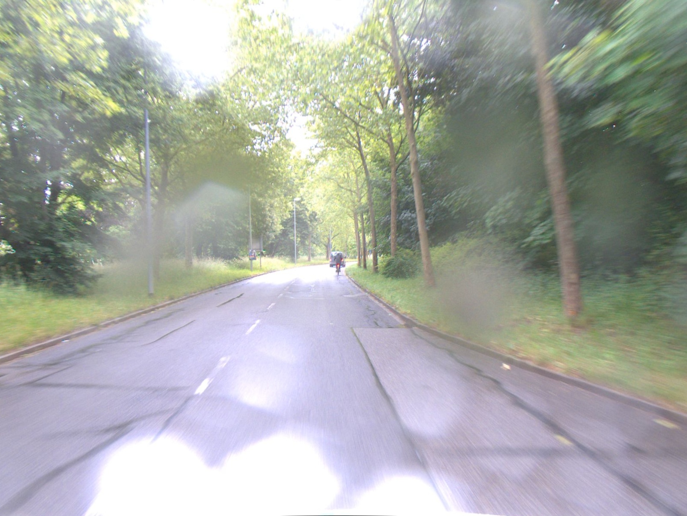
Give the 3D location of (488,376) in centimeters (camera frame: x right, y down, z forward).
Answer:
(193, 151, 926)

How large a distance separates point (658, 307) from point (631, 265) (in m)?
2.35

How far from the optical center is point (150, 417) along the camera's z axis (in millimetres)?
6875

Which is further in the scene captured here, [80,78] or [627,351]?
[80,78]

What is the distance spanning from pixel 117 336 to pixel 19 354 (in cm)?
322

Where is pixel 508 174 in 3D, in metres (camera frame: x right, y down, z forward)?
(4.88, -2.35, 20.58)

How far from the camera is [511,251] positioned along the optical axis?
2253 centimetres

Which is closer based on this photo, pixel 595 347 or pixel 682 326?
pixel 595 347

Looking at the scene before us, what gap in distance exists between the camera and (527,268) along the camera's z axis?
19.6 meters

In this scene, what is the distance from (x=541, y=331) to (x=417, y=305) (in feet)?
20.0

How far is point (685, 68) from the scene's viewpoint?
6125 millimetres

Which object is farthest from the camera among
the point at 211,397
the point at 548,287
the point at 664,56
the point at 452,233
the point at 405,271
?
the point at 452,233

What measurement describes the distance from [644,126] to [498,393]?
4705 millimetres

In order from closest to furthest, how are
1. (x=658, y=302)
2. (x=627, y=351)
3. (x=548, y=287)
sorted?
(x=627, y=351) → (x=658, y=302) → (x=548, y=287)

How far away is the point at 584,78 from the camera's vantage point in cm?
623

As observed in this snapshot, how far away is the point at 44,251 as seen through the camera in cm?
2182

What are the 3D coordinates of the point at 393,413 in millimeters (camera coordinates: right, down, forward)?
(507, 1509, 7105)

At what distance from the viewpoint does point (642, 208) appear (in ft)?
46.3

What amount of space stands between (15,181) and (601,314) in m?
17.1

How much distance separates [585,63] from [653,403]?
327 centimetres

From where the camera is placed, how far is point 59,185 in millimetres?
20466

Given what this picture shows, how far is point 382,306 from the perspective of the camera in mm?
21905

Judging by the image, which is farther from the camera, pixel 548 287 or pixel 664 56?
pixel 548 287
